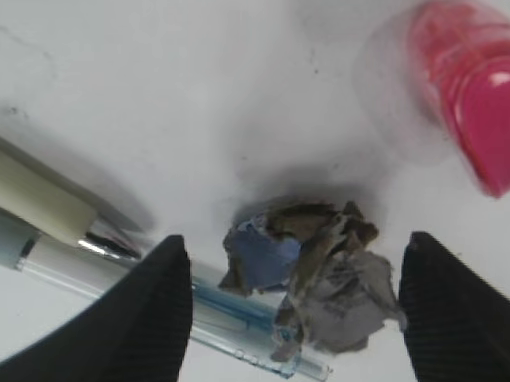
If the scrap located at x=310, y=275 is nudged a bit to the right in the camera view, does the horizontal gap between it and the pink sharpener located at x=491, y=109 shrink?
yes
If this image were split down the middle into two tiles, which tile would hold the pink sharpener located at x=491, y=109, left or right?
right
Treated as a south-up map, would the pink sharpener located at x=491, y=109 lie to the north of the scrap located at x=310, y=275?
no
